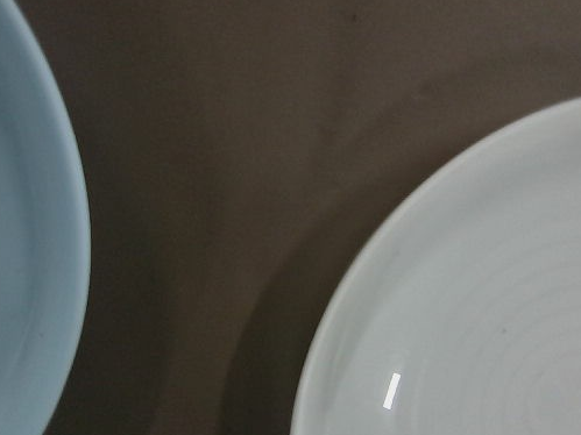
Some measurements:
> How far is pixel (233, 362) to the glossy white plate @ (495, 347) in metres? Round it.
About 0.07 m
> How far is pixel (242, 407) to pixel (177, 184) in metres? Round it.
About 0.07 m
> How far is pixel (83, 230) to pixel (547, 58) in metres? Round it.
About 0.13 m
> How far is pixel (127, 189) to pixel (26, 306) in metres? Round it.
About 0.04 m
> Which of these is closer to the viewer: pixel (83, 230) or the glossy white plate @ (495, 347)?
Pixel (83, 230)
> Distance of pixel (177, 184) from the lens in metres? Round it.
About 0.14 m
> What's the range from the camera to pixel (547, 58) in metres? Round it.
About 0.16 m
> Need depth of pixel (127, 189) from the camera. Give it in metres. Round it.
About 0.14 m
